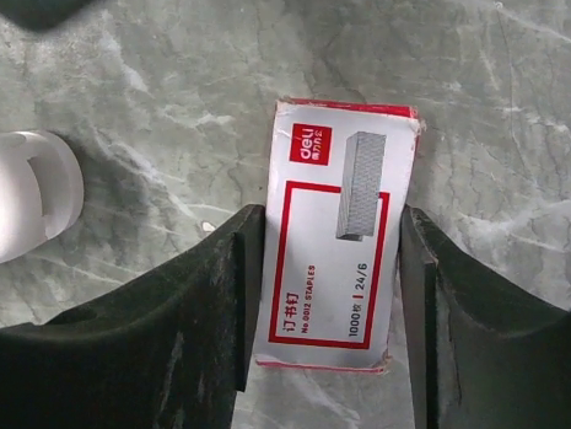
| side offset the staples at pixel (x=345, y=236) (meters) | 0.004 to the right |
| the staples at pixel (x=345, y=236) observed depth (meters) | 0.139 |
